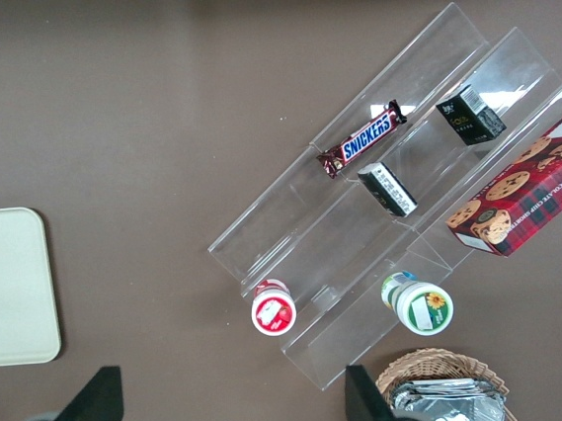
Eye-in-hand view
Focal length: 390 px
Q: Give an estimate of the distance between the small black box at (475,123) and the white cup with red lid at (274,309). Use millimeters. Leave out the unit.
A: 317
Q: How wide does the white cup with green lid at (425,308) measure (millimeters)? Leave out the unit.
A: 46
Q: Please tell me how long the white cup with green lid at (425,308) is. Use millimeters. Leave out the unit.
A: 82
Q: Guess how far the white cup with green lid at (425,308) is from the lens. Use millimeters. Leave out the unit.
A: 381
